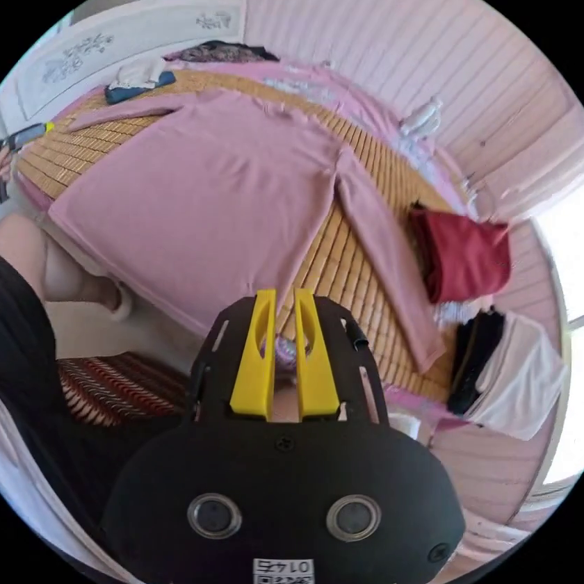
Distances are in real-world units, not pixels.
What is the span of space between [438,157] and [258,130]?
4.061ft

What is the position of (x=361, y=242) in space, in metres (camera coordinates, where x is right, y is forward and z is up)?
(0.143, 0.378, 0.101)

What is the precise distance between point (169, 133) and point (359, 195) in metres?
0.478

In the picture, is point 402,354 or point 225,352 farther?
point 402,354

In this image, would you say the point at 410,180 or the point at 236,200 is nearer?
the point at 236,200

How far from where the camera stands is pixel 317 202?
1.196 feet

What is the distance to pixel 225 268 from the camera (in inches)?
10.84

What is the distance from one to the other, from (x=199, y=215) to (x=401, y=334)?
0.437 metres

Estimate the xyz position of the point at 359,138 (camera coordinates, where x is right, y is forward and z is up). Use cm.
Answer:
(24.1, 53.5, 54.0)

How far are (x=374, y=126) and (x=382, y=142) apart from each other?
0.150m

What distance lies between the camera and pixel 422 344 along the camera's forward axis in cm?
36.1

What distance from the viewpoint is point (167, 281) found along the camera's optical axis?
0.248 metres

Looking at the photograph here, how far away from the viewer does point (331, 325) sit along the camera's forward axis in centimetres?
9.0

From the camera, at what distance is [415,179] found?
0.590m

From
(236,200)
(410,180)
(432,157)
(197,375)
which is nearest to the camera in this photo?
(197,375)

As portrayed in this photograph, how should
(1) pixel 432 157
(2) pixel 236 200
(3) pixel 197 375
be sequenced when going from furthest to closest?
(1) pixel 432 157 > (2) pixel 236 200 > (3) pixel 197 375

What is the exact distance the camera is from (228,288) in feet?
0.881

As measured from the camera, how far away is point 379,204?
434 mm

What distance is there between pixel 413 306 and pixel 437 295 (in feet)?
0.219

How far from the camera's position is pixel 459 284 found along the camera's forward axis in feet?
1.178

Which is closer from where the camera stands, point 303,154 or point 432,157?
point 303,154

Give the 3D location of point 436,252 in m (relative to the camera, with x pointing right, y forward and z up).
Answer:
(0.326, 0.362, 0.086)

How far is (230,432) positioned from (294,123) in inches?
26.05
